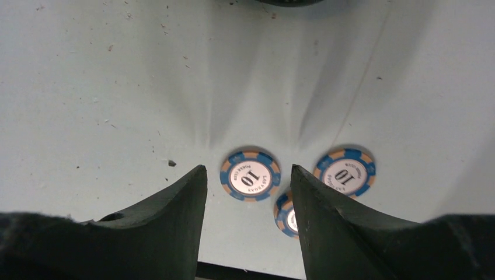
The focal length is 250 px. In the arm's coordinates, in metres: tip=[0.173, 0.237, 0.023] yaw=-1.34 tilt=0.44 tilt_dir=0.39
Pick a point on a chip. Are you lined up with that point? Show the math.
Chip: at (250, 173)
Going straight down, the gripper lands at: (250, 159)
Offset right in the image ≈ -0.001 m
Offset up in the image ≈ -0.011 m
Image right, in the arm's axes = (cos(yaw), sin(yaw)) = (cos(-1.34), sin(-1.34)) = (0.229, -0.973)
Image up, in the arm's axes = (-sin(yaw), cos(yaw)) = (0.973, 0.229)
Move = offset right × image right + offset up × image up = -0.001 × (0.229, -0.973) + (-0.011) × (0.973, 0.229) = (-0.011, -0.002) m
Goal = tip + move = (0.173, 0.237) + (-0.011, -0.002) = (0.162, 0.235) m
Length of the move = √((-0.011)² + (-0.002)²) = 0.011 m
Lined up (within 0.02 m)? 0.011 < 0.02, so yes
